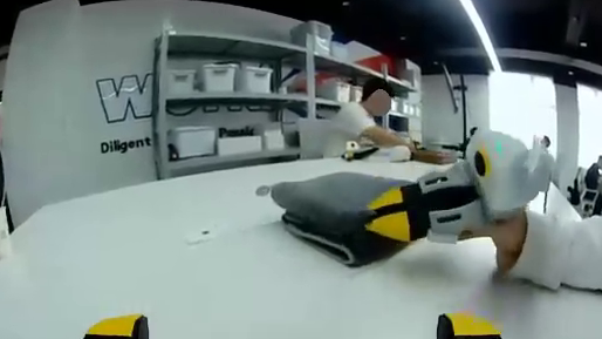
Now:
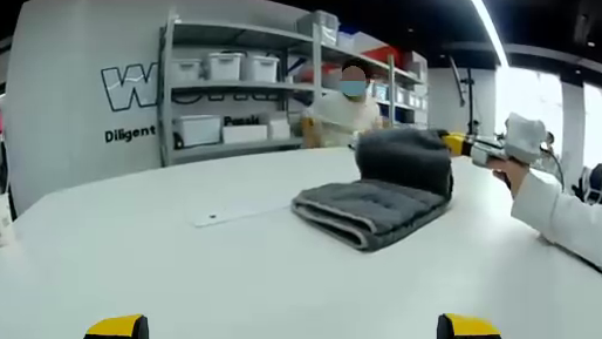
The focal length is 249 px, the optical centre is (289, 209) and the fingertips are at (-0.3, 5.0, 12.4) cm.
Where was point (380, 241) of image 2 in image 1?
[367, 257]
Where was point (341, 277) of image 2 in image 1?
[329, 294]
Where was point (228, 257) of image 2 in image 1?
[220, 274]
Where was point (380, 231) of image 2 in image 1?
[368, 247]
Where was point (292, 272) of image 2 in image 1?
[281, 289]
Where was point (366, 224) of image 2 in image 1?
[354, 240]
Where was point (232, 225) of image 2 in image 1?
[224, 241]
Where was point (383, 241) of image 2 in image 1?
[371, 257]
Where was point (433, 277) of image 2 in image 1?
[422, 294]
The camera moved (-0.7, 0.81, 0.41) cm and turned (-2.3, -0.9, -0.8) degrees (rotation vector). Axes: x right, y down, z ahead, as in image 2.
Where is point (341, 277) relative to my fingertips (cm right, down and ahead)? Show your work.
In image 1: (329, 294)
Lens distortion: too large to triangulate
Depth ≈ 21.0 cm
Right of the camera ≈ 4.6 cm
Down from the camera ≈ 5.9 cm
Offset = (right, down, depth) − fingertips = (4.6, 5.9, 21.0) − (-0.3, 5.0, 12.4) = (4.9, 0.9, 8.6) cm
Is that point where the fingertips would close? no
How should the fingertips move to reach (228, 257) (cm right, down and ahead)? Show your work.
In image 1: (220, 274)
Lens distortion: small
Without the rotation = (220, 274) rotated by (2.3, 0.9, 0.8) degrees = (224, 262)
Shift in y = 262 − 257 = 5 px, too small to triangulate
Depth ≈ 24.4 cm
Right of the camera ≈ -6.2 cm
Down from the camera ≈ 4.8 cm
Offset = (right, down, depth) − fingertips = (-6.2, 4.8, 24.4) − (-0.3, 5.0, 12.4) = (-5.9, -0.2, 12.0) cm
Is that point where the fingertips would close? no
